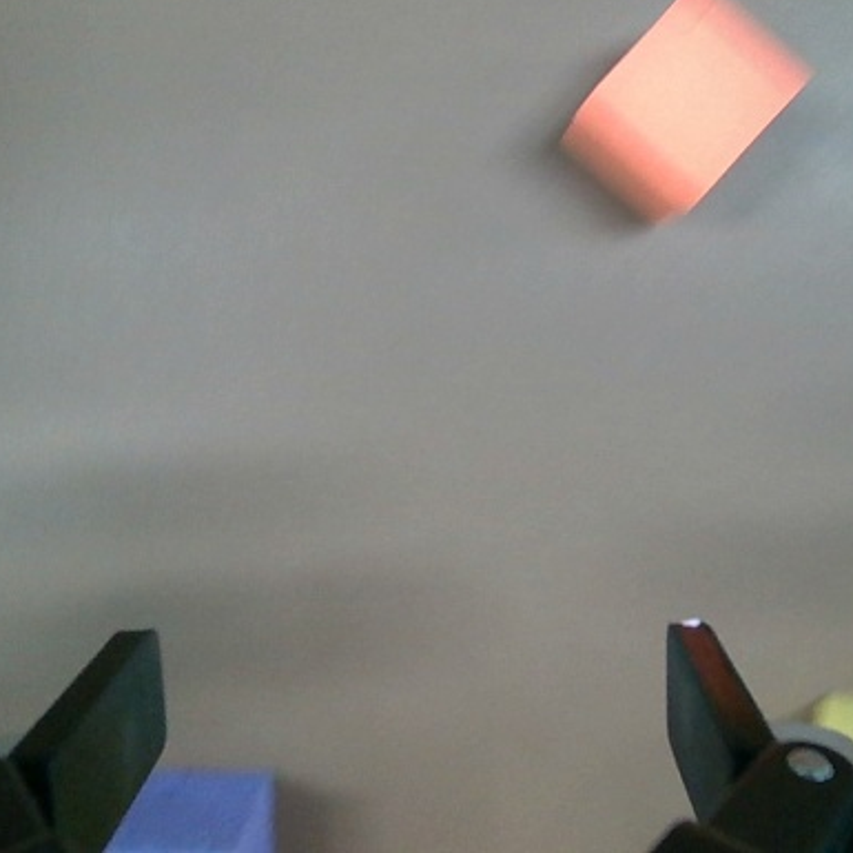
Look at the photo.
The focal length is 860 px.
How far off is the orange block near (707,78) from the hand's fingertips (mm)? Reply in plain English. Answer: I estimate 253mm.
Shift the hand to face the purple block near (187,809): how much over and up or down (mm)? Reply in plain English. Answer: Just 116mm left and 181mm down.
What forward distance along the tool axis separates the fingertips from the purple block near (187,809) (mm)? Reply in plain English. Answer: 198mm or so.
